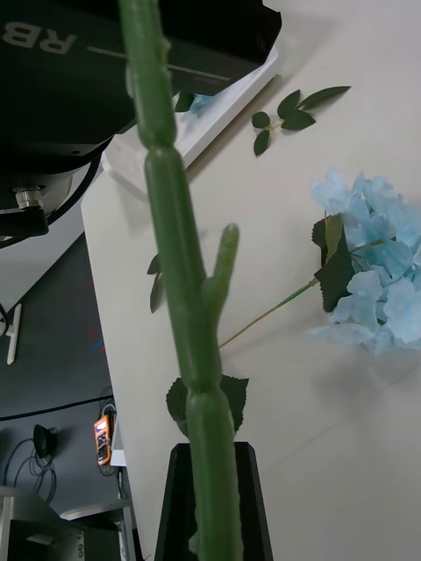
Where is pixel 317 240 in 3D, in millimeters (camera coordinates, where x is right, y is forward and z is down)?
(119, 369, -44)

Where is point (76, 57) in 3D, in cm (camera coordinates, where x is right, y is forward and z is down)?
(-3.1, 8.3, -5.5)

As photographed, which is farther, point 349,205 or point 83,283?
point 83,283

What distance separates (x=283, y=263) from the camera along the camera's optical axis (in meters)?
0.43

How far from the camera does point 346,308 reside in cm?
27.4

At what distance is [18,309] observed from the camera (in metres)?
2.93

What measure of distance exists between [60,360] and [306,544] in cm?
213.1

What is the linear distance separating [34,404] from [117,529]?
5.923 ft

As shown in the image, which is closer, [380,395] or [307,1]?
[380,395]

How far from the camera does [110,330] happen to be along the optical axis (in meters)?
0.61

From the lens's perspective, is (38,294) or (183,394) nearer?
(183,394)

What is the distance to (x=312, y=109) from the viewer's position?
513mm

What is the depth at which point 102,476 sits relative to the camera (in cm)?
150.7

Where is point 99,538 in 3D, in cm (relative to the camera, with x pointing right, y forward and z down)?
(-17.4, 55.8, 42.1)

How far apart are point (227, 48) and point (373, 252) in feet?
0.75

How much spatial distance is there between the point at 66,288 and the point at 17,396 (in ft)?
2.63

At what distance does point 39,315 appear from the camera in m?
2.64

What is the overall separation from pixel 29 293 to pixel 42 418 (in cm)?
132.5

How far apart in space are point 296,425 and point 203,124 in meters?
0.59

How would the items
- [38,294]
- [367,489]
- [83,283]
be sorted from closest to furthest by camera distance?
[367,489] → [83,283] → [38,294]

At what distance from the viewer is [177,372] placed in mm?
465

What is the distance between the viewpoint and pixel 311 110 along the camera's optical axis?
1.682ft

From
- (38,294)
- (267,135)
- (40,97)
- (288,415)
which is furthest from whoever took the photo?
(38,294)
